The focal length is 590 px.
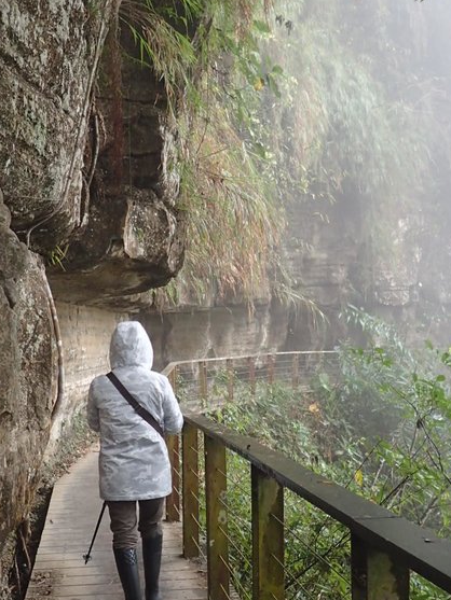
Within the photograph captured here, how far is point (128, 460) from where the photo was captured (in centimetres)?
312

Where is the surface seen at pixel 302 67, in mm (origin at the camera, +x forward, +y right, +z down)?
(16875, 2076, -6473)

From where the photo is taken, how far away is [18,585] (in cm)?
377

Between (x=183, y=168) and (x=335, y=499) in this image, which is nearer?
(x=335, y=499)

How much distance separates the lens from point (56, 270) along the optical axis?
5.93m

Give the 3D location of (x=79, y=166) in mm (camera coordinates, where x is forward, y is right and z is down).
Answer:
(3926, -1001, -910)

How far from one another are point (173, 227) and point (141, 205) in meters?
0.72

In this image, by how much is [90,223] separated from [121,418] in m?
2.78

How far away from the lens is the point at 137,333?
3334mm

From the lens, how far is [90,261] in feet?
18.9

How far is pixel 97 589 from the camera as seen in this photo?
144 inches

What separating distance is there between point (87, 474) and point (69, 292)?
231 cm

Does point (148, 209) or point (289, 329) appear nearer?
point (148, 209)

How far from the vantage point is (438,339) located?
27132mm

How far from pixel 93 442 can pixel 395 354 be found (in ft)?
34.7

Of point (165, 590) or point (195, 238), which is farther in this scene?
point (195, 238)

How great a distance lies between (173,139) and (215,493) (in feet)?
13.0

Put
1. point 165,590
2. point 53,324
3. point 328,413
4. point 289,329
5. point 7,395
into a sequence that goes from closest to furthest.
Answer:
point 7,395 → point 53,324 → point 165,590 → point 328,413 → point 289,329

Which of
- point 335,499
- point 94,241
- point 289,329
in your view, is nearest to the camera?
point 335,499

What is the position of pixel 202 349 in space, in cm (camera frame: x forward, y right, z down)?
(1579, -66, 135)

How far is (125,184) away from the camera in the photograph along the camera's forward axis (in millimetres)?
5637

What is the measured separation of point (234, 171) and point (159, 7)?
3351 mm

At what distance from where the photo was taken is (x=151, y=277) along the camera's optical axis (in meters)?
7.25
